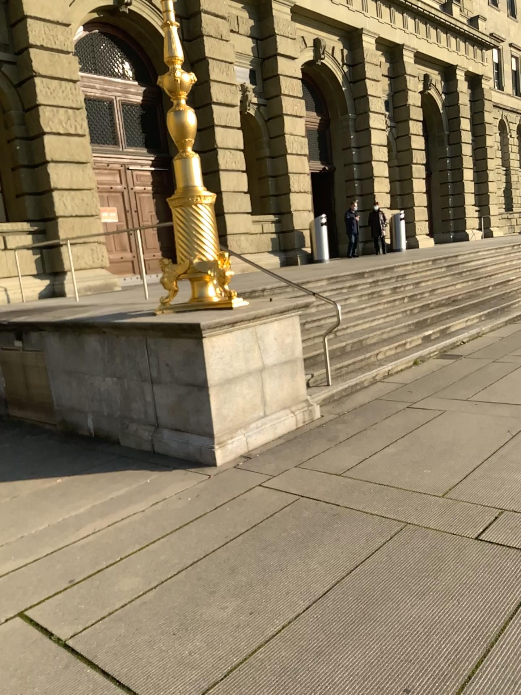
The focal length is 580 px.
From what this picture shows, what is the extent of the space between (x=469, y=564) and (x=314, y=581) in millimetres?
721

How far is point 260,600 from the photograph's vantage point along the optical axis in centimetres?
261

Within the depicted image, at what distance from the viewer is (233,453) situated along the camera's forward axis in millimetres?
4793

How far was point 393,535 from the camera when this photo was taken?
3062 millimetres

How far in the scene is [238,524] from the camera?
134 inches

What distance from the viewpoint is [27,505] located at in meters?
3.94

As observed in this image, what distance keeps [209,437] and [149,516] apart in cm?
107

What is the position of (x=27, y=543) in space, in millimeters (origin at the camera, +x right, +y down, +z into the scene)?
(-1360, 1189, 3410)

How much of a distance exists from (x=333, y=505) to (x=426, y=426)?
1.51m

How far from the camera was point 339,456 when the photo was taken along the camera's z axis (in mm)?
4348

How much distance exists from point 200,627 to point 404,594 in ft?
2.91

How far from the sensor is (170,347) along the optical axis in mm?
4750

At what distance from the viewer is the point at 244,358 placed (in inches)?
193

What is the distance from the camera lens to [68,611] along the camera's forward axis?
269cm

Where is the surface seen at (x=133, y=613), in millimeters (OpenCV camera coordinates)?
(-569, 1232, 2621)

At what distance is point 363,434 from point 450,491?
1296 mm

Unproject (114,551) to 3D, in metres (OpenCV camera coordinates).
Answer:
(-0.81, 1.17, 3.23)
